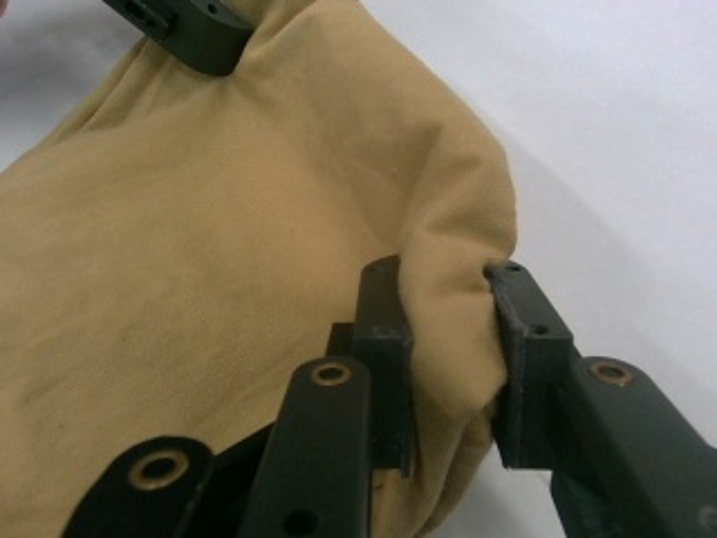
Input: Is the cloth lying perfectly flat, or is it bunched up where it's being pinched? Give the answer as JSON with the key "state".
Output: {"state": "bunched up"}
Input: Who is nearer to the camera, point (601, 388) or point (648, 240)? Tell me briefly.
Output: point (601, 388)
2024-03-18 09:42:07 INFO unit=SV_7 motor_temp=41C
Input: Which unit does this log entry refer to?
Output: The log entry refers to unit SV_7.
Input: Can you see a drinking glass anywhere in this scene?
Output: No, there isn't one.
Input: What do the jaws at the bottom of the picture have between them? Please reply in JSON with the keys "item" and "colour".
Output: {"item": "fabric", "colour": "tan"}
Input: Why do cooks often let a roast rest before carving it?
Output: Resting helps the meat hold on to its juices when it is cut.
